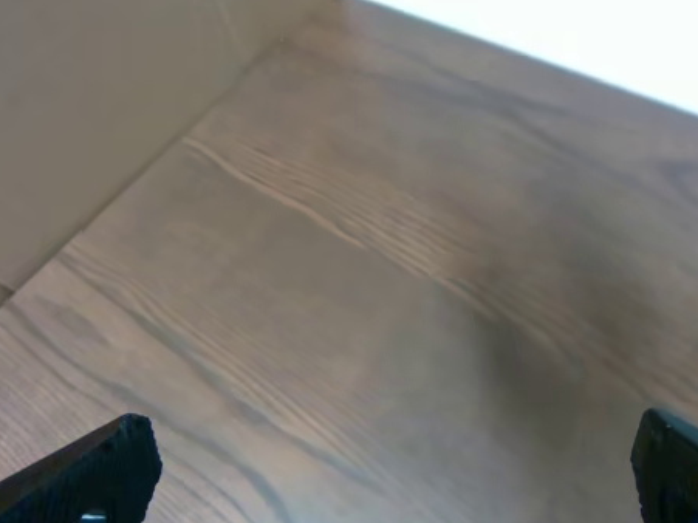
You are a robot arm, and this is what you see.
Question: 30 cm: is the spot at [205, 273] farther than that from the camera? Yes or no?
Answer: Yes

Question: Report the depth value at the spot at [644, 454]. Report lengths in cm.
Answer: 8.8 cm

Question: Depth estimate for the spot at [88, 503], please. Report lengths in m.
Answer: 0.079 m

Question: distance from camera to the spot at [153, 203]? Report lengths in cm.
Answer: 58.8 cm

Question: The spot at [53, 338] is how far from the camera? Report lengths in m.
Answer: 0.522 m

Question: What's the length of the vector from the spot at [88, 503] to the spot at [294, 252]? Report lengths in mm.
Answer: 454 mm

